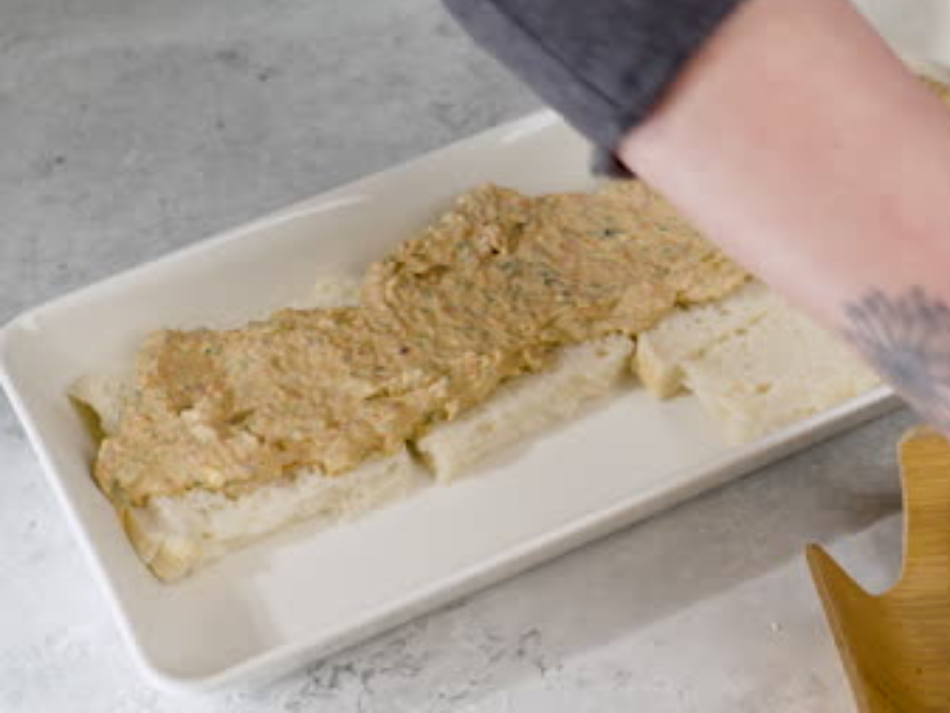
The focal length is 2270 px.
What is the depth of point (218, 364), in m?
0.741
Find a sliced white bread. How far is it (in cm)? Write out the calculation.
Position in the image: (243, 514)
Endpoints: (125, 508), (424, 480)
Apparent span = sqrt((424 - 125)^2 + (508 - 480)^2) = 300 px
Real span: about 9.5 cm
Depth = focal length * real span / apparent span = 2270 * 9.5 / 300 = 71.9 cm
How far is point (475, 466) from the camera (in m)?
0.746
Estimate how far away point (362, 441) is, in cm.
72.6
